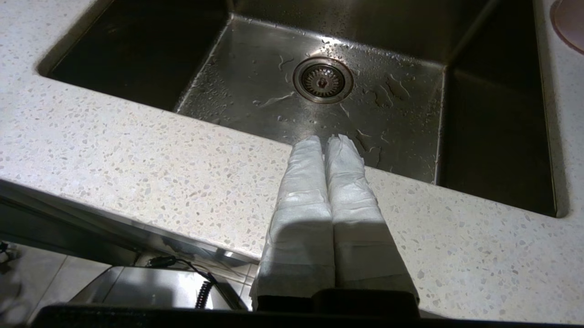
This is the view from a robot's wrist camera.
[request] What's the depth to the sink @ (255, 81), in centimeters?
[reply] 58.1 cm.
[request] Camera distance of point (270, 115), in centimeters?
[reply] 54.6 cm.
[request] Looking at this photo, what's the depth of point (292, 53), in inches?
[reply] 24.2 in.
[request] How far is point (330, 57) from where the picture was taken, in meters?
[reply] 0.611 m.
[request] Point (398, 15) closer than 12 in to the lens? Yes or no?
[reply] No.
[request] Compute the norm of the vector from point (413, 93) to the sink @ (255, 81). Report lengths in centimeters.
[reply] 31.1 cm.
